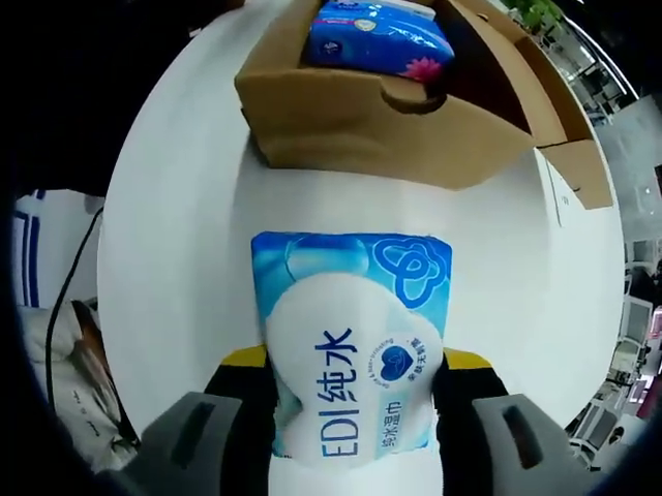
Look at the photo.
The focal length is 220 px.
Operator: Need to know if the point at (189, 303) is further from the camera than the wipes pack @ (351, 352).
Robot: yes
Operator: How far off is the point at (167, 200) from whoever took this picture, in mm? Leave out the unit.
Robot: 141
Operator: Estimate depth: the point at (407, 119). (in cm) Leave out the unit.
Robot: 8.8
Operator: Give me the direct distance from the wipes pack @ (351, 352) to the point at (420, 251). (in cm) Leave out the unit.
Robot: 5.6
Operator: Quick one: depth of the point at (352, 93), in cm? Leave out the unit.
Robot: 7.5
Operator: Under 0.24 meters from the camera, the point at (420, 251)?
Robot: yes
